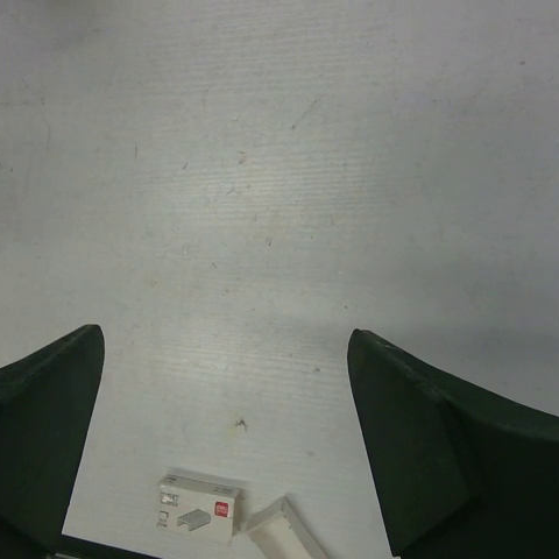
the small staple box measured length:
5 centimeters
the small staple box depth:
29 centimeters
